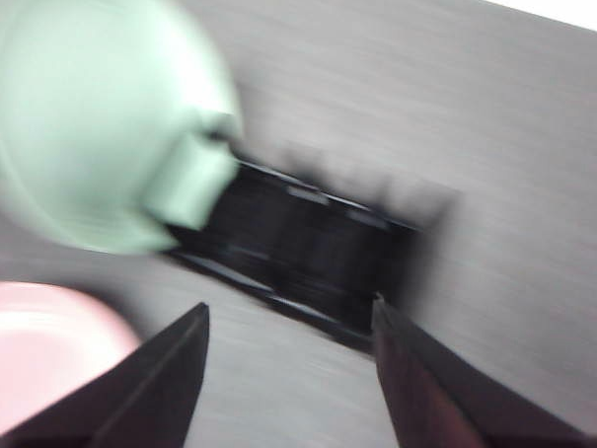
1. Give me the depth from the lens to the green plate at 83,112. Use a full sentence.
The green plate at 83,112 lies at roughly 0.332m from the camera.
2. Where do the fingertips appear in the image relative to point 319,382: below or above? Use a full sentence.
In the image, the fingertips are above point 319,382.
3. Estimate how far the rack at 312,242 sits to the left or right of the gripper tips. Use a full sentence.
The lateral move that lines the hand up with the rack at 312,242 is 0.019m right.
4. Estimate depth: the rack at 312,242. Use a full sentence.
The distance between the lens and the rack at 312,242 is 0.365m.
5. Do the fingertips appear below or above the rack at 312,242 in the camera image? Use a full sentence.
In the camera image, the fingertips are below the rack at 312,242.
